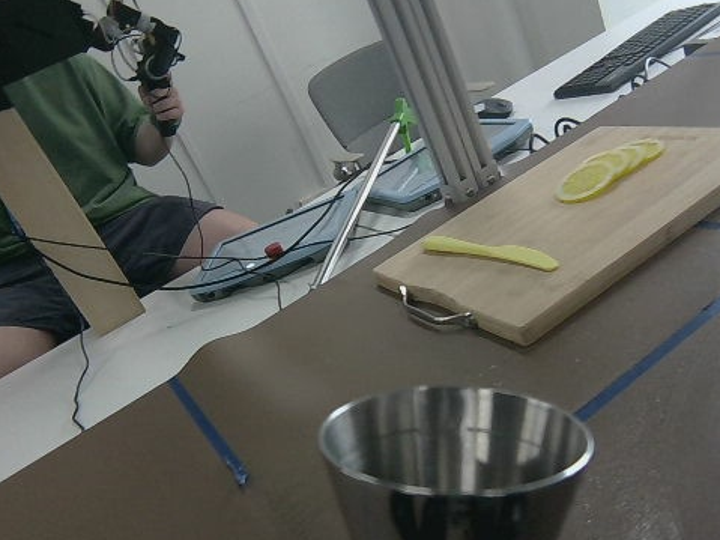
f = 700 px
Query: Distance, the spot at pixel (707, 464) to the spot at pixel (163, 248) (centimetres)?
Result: 133.8 cm
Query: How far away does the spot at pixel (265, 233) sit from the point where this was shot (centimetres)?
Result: 129.2 cm
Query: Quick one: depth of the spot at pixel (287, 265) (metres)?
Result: 1.124 m
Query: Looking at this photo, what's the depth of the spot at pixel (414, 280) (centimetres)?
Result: 63.2 cm
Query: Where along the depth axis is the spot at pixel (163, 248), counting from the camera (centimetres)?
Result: 152.9 cm
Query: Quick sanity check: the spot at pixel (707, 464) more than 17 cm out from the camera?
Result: yes
